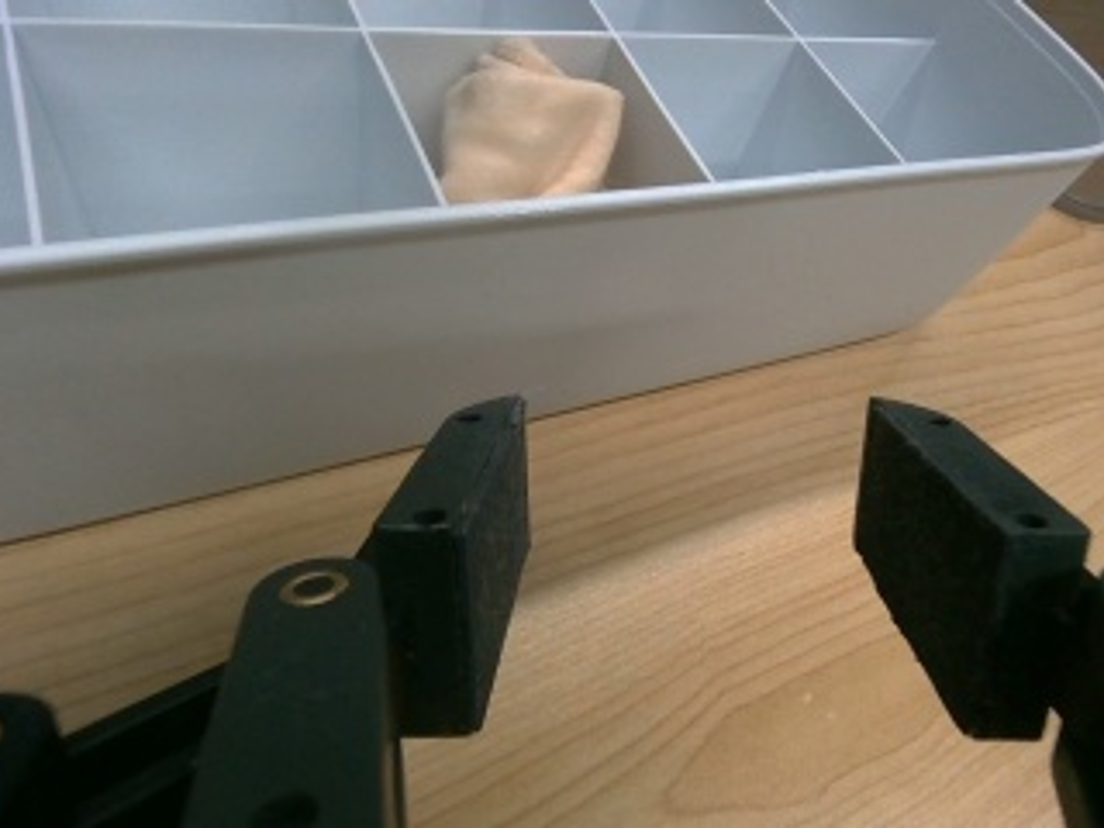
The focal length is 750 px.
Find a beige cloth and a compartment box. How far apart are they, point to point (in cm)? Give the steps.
Beige cloth: pixel (529, 129), depth ≈ 16.6 cm
Compartment box: pixel (212, 301), depth ≈ 10.1 cm
Difference in the image plane ≈ 5.9 cm
Depth difference = 16.6 − 10.1 = 6.5 cm
Straight-line distance = √(difference in the image plane² + depth difference²) = √(5.9² + 6.5²) = 8.8 cm
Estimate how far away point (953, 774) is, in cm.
16.7
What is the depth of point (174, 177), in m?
0.167
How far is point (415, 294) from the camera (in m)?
0.119
